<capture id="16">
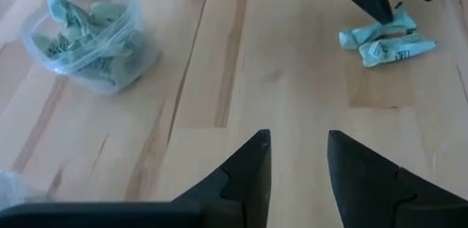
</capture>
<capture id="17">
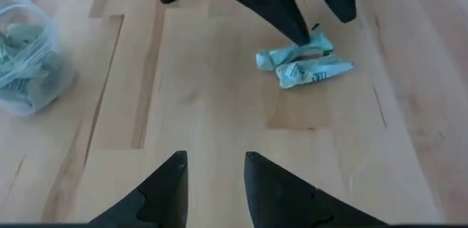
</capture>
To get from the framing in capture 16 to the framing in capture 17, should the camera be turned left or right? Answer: right
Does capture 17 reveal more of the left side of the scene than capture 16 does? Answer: no
